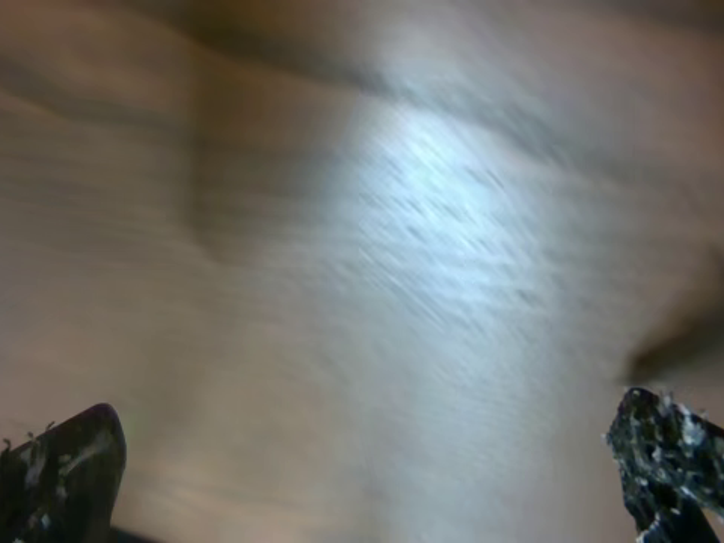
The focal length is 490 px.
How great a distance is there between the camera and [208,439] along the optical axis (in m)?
0.189

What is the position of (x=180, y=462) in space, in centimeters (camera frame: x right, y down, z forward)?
(-8.2, 8.6, 21.9)

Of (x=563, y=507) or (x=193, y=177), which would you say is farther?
(x=563, y=507)

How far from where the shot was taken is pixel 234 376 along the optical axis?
0.478 ft

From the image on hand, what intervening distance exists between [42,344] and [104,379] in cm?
2.5

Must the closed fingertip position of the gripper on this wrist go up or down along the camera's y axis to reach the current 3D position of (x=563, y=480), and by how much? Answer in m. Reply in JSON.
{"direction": "down", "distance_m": 0.022}

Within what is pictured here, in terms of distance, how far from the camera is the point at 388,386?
0.125m

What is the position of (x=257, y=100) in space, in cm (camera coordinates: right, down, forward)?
(-1.7, -2.7, 7.7)

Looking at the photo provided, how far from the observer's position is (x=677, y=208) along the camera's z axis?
0.070 m

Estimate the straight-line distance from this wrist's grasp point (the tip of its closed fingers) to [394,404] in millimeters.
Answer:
37

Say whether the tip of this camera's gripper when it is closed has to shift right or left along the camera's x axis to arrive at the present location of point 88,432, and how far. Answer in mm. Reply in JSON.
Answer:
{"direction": "left", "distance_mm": 45}

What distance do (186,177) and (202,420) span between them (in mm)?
113

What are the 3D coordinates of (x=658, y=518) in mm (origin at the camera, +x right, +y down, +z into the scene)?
(50, 42, 83)

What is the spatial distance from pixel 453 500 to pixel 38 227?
147 mm

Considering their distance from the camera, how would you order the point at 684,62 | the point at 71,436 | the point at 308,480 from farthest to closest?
1. the point at 308,480
2. the point at 71,436
3. the point at 684,62

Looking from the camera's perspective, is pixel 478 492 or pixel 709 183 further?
pixel 478 492

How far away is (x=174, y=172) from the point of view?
94 mm

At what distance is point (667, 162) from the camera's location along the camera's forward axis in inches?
2.59

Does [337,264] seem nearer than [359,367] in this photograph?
Yes

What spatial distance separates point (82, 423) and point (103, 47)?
0.062 m

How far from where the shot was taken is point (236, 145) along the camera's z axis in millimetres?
85

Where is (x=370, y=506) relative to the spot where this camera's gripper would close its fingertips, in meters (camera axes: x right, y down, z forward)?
(0.005, 0.055, 0.092)

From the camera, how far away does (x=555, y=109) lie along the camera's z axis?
2.56 inches

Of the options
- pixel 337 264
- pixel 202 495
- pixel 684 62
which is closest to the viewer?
pixel 684 62

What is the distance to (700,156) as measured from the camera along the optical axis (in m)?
0.064

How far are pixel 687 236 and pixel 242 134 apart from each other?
0.072 m

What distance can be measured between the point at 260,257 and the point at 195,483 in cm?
18.1
